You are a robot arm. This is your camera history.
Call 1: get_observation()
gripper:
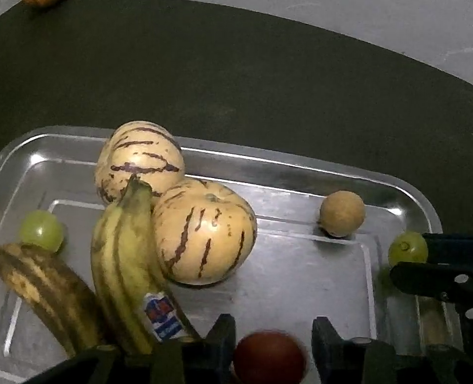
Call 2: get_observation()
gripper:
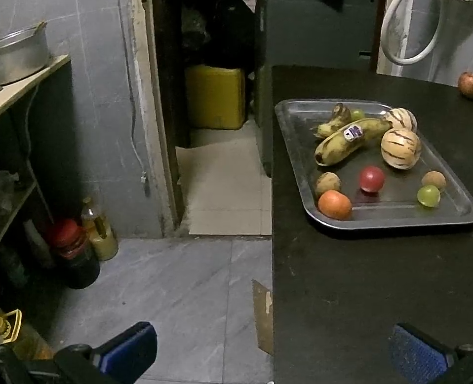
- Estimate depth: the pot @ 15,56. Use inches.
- 30.5 inches
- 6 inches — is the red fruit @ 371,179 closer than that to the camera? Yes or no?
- no
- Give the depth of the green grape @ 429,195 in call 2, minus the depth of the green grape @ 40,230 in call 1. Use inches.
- 7.1 inches
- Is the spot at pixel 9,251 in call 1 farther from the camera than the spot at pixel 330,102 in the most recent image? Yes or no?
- no
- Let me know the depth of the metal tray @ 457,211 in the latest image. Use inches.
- 14.1 inches
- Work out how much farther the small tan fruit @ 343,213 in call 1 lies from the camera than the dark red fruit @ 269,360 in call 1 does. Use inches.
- 3.0 inches
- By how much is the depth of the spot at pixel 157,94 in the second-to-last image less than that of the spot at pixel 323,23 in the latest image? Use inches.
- 38.0 inches
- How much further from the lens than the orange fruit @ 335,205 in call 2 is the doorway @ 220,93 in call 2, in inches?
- 61.9 inches
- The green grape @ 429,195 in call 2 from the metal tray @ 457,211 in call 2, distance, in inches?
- 1.7 inches
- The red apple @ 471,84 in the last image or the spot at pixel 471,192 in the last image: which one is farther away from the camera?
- the red apple @ 471,84 in the last image
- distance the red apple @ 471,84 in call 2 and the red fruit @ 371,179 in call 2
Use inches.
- 18.9 inches
